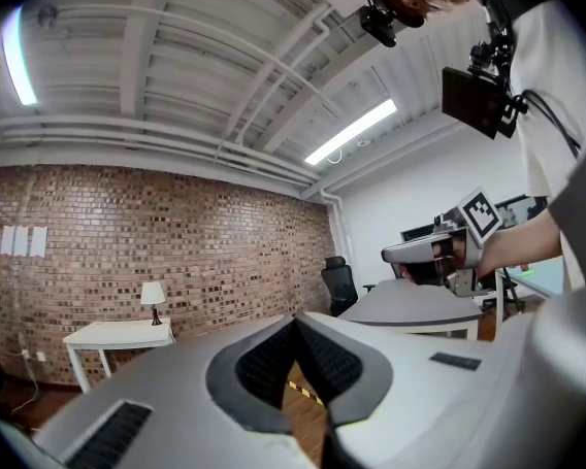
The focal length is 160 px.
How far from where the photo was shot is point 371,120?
3.876 feet

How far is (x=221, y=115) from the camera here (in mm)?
1444

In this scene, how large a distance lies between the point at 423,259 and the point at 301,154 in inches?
103.22

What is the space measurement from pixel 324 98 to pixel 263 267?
6.530 feet

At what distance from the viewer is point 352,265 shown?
2.723m

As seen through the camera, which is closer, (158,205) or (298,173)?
(158,205)

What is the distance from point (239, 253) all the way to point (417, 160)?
9.785 feet

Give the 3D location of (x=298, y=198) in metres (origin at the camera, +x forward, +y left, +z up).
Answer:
(2.777, -0.105, 0.656)

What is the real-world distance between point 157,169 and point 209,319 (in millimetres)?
1754

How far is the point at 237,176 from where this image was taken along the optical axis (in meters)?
2.028

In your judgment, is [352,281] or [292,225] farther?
[292,225]

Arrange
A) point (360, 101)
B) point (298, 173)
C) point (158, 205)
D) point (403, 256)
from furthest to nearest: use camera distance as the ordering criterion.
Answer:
1. point (298, 173)
2. point (360, 101)
3. point (158, 205)
4. point (403, 256)

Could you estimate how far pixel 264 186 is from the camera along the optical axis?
7.610ft

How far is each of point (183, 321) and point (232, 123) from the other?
6.818 feet

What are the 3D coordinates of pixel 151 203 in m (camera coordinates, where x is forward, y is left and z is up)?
(1.239, 1.457, 0.331)

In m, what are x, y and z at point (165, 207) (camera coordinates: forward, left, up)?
(1.342, 1.340, 0.292)

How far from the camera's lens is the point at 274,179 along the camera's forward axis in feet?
8.240

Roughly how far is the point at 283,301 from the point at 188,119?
2606 mm

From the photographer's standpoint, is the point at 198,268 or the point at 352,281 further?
the point at 352,281

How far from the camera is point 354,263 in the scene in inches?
108.44

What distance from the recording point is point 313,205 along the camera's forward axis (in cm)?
305.4

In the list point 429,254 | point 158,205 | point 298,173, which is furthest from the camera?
point 298,173

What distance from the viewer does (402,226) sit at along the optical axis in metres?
2.207
